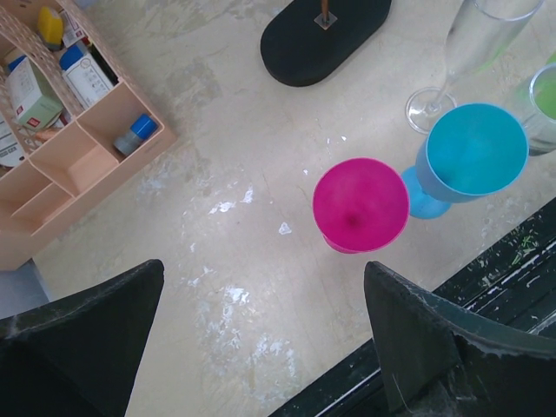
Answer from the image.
Query: Does reaching the pink cup at pixel 360,197 mean moving the hand left or right?
(1) right
(2) left
Result: 1
Query: How far forward of the tool tip is the pink cup at pixel 360,197, along the tool axis?
(1) 2.3 centimeters
(2) 9.0 centimeters
(3) 17.8 centimeters
(4) 4.6 centimeters
Result: 3
